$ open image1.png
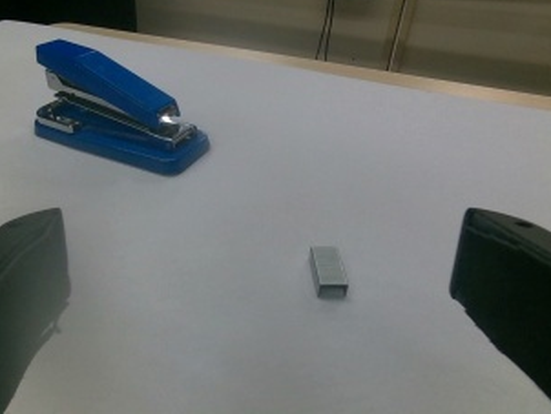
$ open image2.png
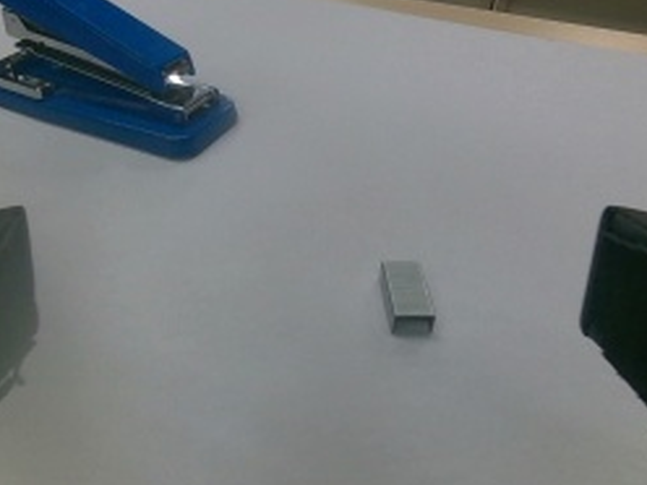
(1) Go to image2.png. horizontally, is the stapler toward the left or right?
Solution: left
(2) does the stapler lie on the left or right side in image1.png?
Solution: left
